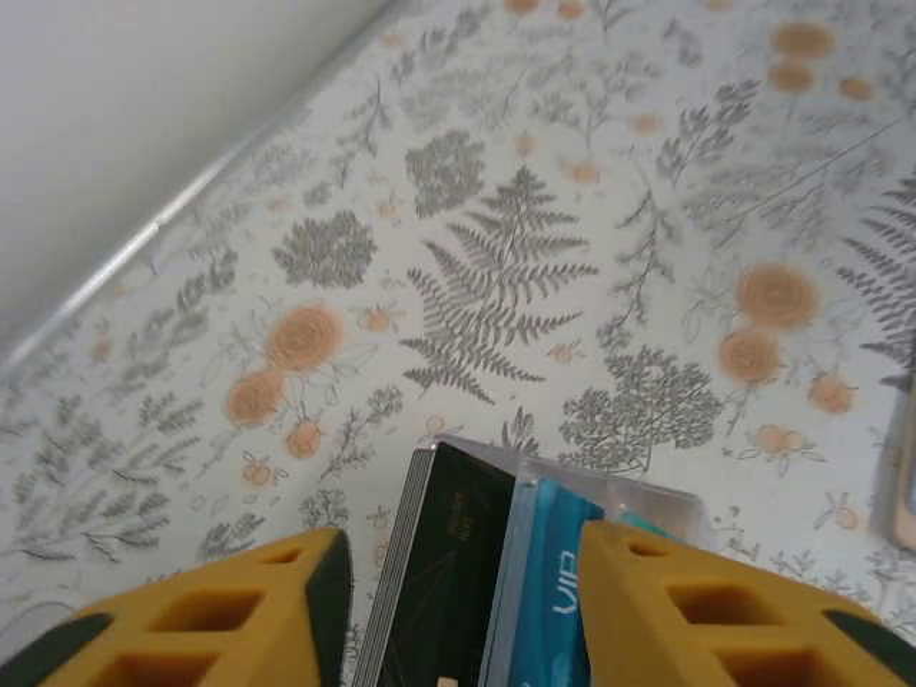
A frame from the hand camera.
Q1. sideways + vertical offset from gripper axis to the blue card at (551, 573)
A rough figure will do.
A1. Right 0.03 meters, down 0.08 meters.

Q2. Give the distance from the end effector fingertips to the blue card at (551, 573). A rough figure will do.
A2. 0.11 meters.

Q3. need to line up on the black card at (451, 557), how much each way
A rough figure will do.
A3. Left 0.00 meters, down 0.08 meters.

